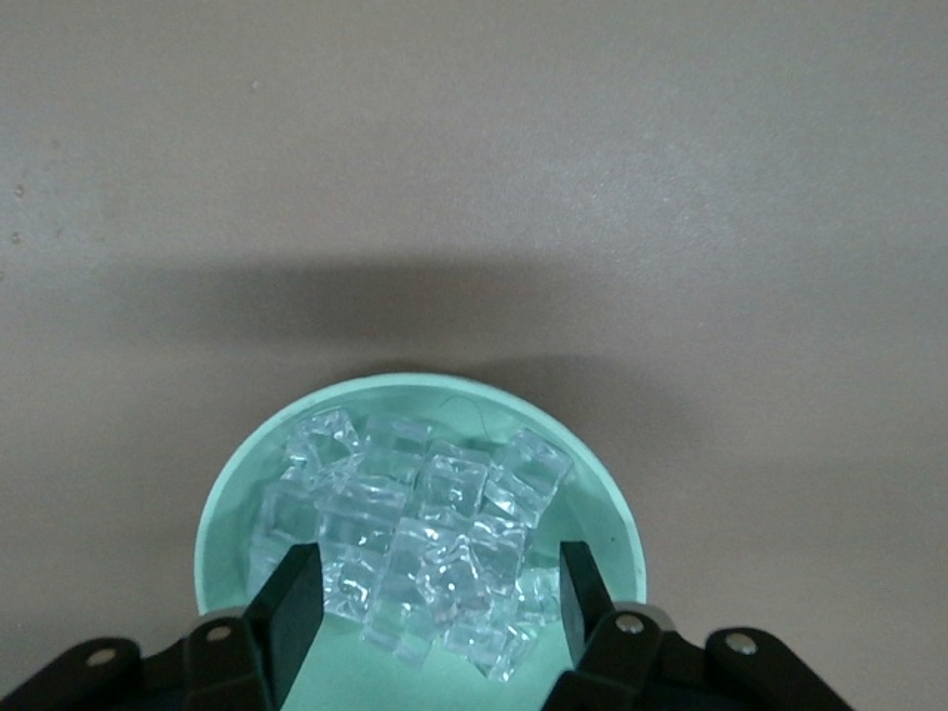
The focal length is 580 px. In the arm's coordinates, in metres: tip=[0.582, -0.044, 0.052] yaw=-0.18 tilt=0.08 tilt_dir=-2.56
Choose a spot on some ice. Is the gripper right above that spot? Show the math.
Ice: pixel (522, 488)
Spot straight below the gripper: (450, 515)
Gap right in the picture ≈ 0.024 m
Gap up in the picture ≈ 0.009 m
Picture right, in the arm's axes = (cos(yaw), sin(yaw)) = (cos(-0.18), sin(-0.18)) = (0.984, -0.179)
Picture up, in the arm's axes = (-sin(yaw), cos(yaw)) = (0.179, 0.984)
Move = gap right * picture right + gap up * picture up = 0.024 * (0.984, -0.179) + 0.009 * (0.179, 0.984) = (0.025, 0.005) m
Goal = tip + move = (0.582, -0.044) + (0.025, 0.005) = (0.607, -0.039) m
Distance to move = sqrt(0.025^2 + 0.005^2) = 0.025 m
Lined up (within 0.02 m)? 0.025 >= 0.02, so no
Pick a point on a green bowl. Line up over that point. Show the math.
Green bowl: pixel (347, 674)
Spot straight below the gripper: (450, 515)
Gap right in the picture ≈ -0.037 m
Gap up in the picture ≈ -0.057 m
Picture right, in the arm's axes = (cos(yaw), sin(yaw)) = (cos(-0.18), sin(-0.18)) = (0.984, -0.179)
Picture up, in the arm's axes = (-sin(yaw), cos(yaw)) = (0.179, 0.984)
Move = gap right * picture right + gap up * picture up = -0.037 * (0.984, -0.179) + (-0.057) * (0.179, 0.984) = (-0.047, -0.049) m
Goal = tip + move = (0.582, -0.044) + (-0.047, -0.049) = (0.535, -0.093) m
Distance to move = sqrt((-0.047)^2 + (-0.049)^2) = 0.068 m
Lined up before moving (within 0.02 m)? 0.068 >= 0.02, so no
